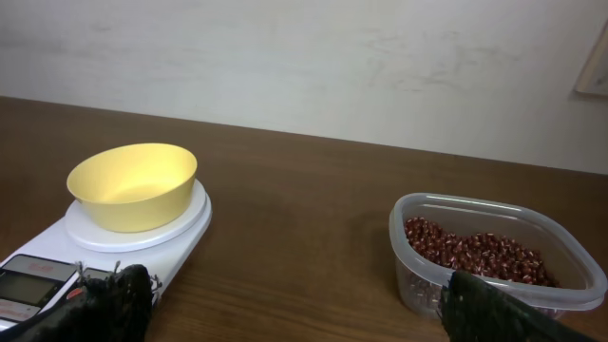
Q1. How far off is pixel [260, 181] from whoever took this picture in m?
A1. 0.468 metres

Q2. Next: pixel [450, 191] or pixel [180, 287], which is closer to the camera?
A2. Pixel [180, 287]

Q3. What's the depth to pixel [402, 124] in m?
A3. 0.590 metres

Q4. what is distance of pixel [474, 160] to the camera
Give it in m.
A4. 0.579 metres

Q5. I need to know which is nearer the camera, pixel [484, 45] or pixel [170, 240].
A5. Pixel [170, 240]

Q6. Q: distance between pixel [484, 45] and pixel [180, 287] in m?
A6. 0.563 metres

